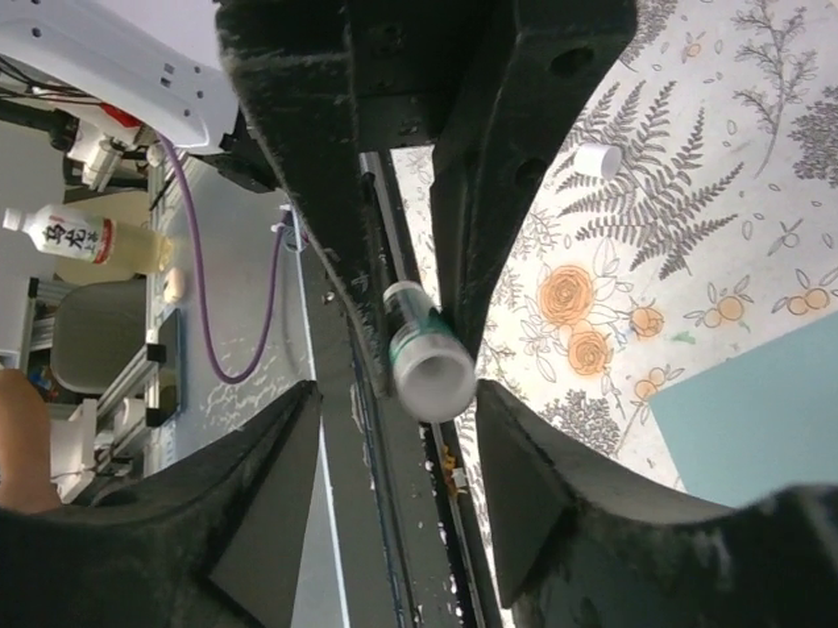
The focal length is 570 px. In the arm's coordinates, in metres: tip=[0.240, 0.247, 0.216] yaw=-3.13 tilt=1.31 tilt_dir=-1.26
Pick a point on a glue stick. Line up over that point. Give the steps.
Glue stick: at (430, 361)
Where the gripper would land: (710, 440)
Offset right in the image ≈ 0.015 m, ignoring height (the point only appears left of the landing spot because of the viewpoint)
Offset up in the image ≈ 0.005 m
Image right, in the arm's axes = (cos(yaw), sin(yaw)) = (cos(-3.13), sin(-3.13)) = (-1.000, -0.012)
Image up, in the arm's axes = (-sin(yaw), cos(yaw)) = (0.012, -1.000)
Move = offset right · image right + offset up · image up = 0.015 · (-1.000, -0.012) + 0.005 · (0.012, -1.000) = (-0.015, -0.005) m
New position = tip + move = (0.240, 0.247) + (-0.015, -0.005) = (0.225, 0.242) m
Distance to move = √((-0.015)² + (-0.005)²) = 0.016 m
Lined up to begin with (within 0.02 m)? 0.016 < 0.02, so yes
